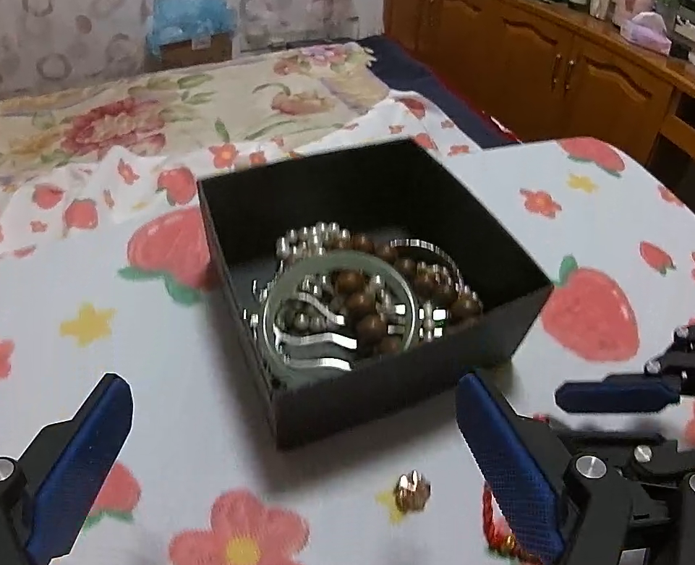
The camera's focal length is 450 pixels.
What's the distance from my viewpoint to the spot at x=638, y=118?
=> approximately 104.3 cm
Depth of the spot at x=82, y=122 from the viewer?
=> approximately 91.9 cm
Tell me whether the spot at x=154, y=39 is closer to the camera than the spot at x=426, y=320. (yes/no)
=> no
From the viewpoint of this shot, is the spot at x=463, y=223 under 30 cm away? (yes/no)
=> yes
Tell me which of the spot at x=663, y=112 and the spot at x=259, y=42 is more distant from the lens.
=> the spot at x=259, y=42
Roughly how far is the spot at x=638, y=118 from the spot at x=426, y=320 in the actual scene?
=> approximately 127.3 cm
